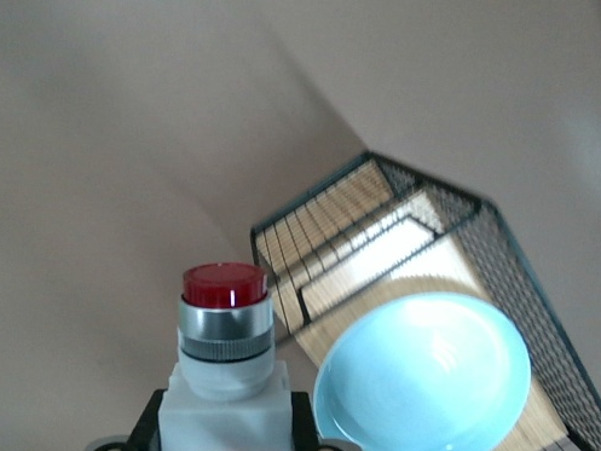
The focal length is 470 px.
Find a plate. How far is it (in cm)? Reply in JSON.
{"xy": [425, 380], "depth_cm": 40.7}
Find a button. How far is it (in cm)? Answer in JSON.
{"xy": [224, 354], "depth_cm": 13.0}
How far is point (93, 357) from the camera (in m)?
0.560
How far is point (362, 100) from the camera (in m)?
0.482
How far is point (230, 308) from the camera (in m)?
0.129
